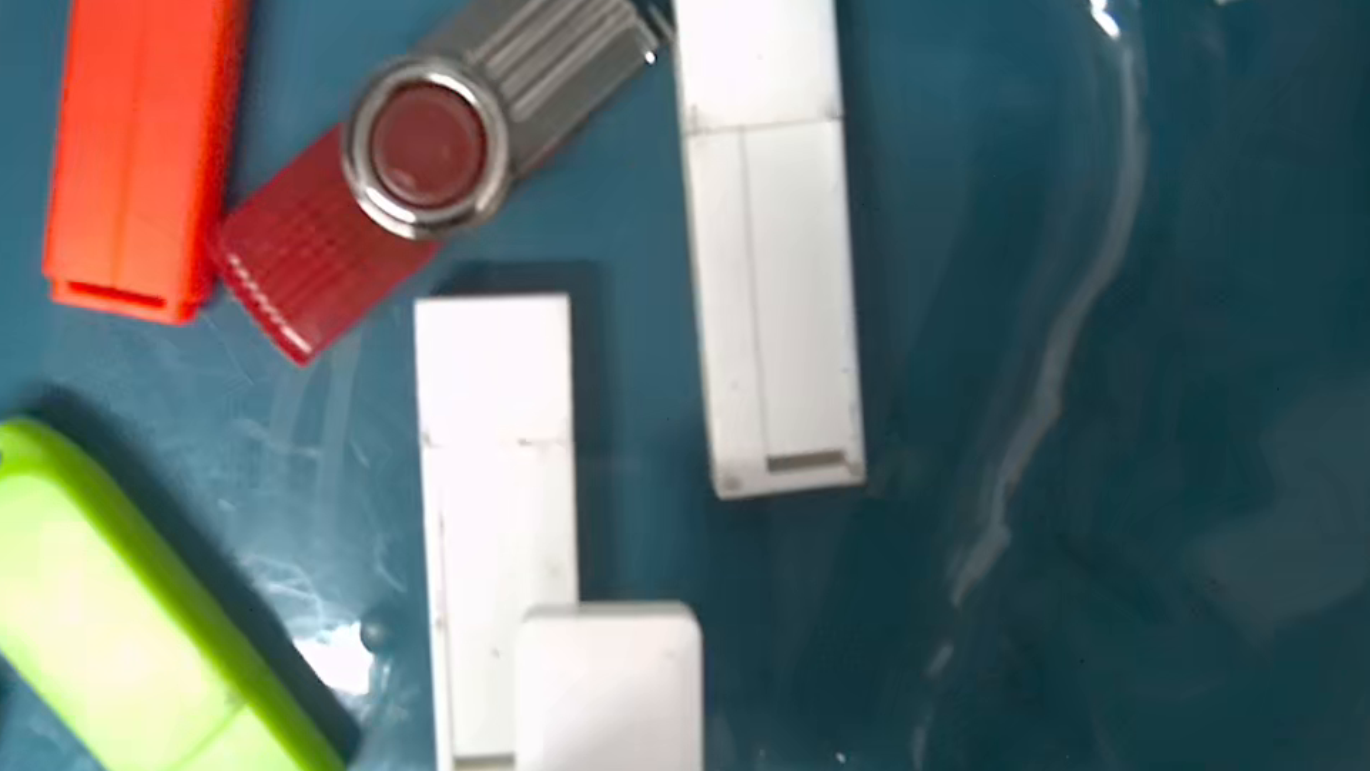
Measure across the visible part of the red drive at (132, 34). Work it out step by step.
Physical size ~ 1.8 cm
Edge pixels: (69, 27), (240, 48)
Size in the image = sqrt((240 - 69)**2 + (48 - 27)**2) = 172 px
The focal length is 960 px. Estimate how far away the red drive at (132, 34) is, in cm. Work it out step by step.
Depth = focal length * physical size / size in the image = 960 * 1.8 / 172 = 10.0 cm
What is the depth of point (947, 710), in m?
0.121
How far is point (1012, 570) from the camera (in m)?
0.119
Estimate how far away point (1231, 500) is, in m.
0.093
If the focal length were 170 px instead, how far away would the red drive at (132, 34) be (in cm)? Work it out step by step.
Depth = focal length * physical size / size in the image = 170 * 1.8 / 172 = 1.8 cm
